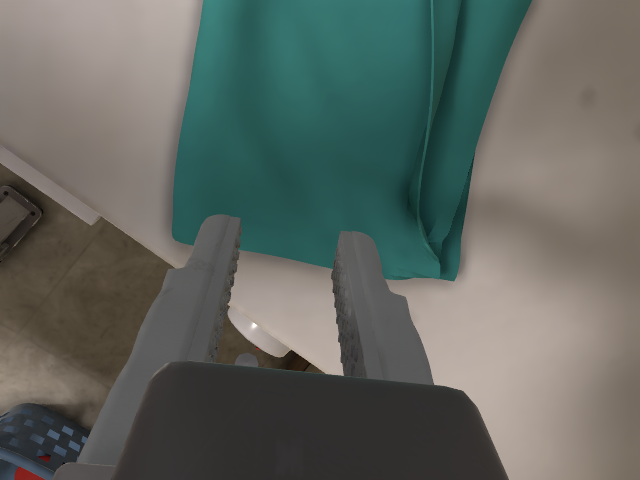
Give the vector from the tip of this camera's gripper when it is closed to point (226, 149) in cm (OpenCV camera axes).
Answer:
(-3.3, -4.4, 7.5)

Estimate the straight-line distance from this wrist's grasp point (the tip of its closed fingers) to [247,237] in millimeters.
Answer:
88

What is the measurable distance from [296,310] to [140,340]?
0.182 meters

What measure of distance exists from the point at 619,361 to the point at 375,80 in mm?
236

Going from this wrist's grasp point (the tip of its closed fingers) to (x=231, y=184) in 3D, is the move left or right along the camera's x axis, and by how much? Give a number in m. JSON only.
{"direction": "left", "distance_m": 0.032}

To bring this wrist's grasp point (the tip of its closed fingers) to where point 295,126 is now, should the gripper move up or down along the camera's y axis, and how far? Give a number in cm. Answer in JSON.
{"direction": "up", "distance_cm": 5.8}

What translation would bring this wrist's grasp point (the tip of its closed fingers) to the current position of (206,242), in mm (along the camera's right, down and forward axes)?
(-21, -2, -25)

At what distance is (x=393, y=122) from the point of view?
266mm

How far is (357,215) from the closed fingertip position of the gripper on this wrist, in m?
0.107

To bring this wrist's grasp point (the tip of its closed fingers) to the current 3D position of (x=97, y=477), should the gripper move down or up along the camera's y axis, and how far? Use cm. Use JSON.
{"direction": "down", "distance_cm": 2.9}

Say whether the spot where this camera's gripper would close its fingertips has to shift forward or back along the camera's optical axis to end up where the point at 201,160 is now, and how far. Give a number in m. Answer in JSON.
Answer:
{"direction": "forward", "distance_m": 0.074}

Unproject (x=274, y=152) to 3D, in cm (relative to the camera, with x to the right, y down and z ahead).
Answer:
(-2.2, -4.2, 25.5)

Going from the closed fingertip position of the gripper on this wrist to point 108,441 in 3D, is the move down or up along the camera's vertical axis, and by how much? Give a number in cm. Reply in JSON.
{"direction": "down", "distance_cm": 2.7}

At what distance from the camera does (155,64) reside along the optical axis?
24.2cm

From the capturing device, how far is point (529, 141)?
289mm

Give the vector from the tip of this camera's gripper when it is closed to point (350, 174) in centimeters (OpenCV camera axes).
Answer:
(2.6, -3.5, 9.8)

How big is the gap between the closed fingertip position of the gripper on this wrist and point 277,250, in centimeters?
8.8

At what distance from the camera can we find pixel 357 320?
12.0 cm

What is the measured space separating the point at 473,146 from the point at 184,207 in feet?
0.495

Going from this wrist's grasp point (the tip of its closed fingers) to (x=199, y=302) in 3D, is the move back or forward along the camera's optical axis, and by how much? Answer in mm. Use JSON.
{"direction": "back", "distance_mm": 53}
